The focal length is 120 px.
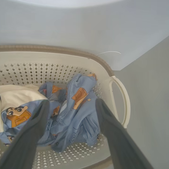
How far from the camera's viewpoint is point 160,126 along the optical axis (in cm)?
44.1

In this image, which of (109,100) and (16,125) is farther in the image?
(109,100)

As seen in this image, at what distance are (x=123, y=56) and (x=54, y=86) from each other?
0.209m

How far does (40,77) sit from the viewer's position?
293mm

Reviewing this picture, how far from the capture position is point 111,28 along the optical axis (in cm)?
21.7

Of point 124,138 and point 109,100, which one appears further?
point 109,100

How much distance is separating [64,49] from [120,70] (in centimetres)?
28.6

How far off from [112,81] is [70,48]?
0.390 ft

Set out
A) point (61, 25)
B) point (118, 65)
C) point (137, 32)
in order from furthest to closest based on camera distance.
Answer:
point (118, 65)
point (137, 32)
point (61, 25)

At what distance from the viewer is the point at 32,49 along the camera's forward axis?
219mm

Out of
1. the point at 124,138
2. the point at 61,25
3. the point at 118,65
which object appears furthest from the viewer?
the point at 118,65

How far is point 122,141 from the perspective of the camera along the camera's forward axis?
2.73 inches

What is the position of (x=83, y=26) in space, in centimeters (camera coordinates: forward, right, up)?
(19.8, -0.2, 10.0)

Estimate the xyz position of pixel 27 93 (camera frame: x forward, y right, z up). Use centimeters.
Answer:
(21.9, -11.0, -1.7)

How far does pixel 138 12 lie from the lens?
0.626 ft

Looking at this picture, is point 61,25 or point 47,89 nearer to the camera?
point 61,25

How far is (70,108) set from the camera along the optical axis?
25.6 centimetres

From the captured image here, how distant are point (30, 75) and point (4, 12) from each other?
0.509ft

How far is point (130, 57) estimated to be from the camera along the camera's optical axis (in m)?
0.352

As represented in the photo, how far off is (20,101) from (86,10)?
0.618 feet

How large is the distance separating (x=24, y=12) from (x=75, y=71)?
0.592ft

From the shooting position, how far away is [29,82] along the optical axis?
0.291 metres

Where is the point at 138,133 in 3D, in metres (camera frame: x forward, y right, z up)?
(0.396, 0.175, -0.159)
